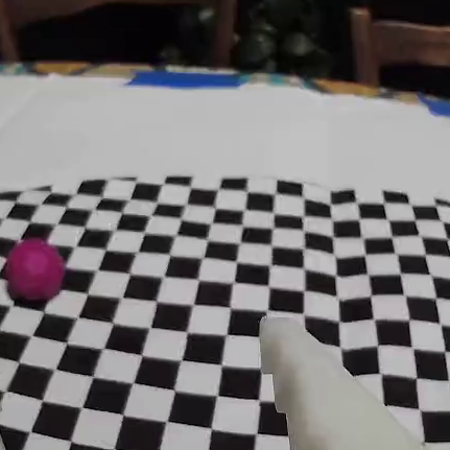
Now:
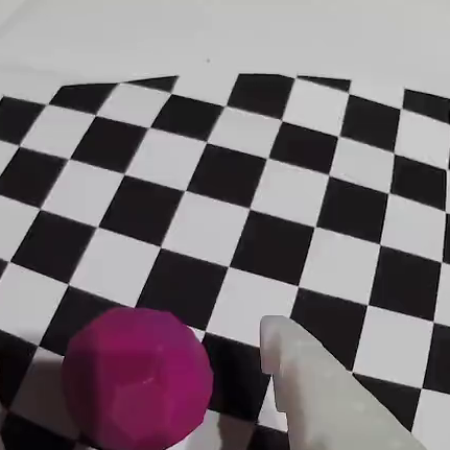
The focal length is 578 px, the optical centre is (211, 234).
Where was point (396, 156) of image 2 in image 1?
[157, 203]
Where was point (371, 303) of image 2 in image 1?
[138, 253]
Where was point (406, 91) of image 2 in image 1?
[167, 177]
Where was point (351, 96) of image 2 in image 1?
[137, 183]
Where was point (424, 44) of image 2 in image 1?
[184, 155]
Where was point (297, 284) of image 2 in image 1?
[104, 250]
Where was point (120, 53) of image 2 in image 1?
[25, 178]
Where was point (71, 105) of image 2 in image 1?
[3, 199]
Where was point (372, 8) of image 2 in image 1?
[157, 143]
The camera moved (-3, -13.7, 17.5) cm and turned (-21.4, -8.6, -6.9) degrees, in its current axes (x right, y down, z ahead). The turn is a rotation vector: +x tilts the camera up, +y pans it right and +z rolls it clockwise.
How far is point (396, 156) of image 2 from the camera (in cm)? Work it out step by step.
In image 1: (157, 203)
Lens distortion: too large to triangulate
Estimated depth ≈ 18.0 cm
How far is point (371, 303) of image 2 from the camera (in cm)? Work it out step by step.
In image 1: (138, 253)
Lens distortion: too large to triangulate
Estimated depth ≈ 15.2 cm
